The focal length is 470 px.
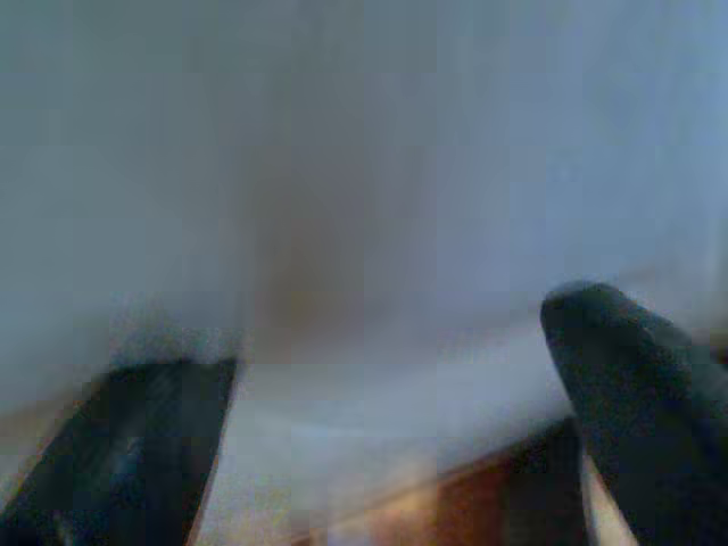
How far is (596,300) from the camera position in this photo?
8.6 centimetres

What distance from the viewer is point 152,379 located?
6.9 cm

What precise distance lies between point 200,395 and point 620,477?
0.071 metres

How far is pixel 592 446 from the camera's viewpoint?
8.3cm

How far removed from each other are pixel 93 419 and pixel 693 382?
8.2 cm

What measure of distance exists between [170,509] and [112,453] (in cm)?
1.5

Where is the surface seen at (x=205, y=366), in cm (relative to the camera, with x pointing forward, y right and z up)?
(7.8, -2.7, -1.6)

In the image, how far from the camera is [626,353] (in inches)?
2.84

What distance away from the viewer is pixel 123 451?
6.0cm

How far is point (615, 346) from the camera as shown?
7.5 cm

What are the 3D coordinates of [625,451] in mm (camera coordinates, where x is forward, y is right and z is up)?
(72, 42, -29)

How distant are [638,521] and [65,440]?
0.279 feet

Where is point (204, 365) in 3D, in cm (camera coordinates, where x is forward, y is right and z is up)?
(7.8, -2.7, -1.6)

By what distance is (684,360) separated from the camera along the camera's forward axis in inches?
2.57

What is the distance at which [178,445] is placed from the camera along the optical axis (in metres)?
0.071

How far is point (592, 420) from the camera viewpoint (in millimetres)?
83
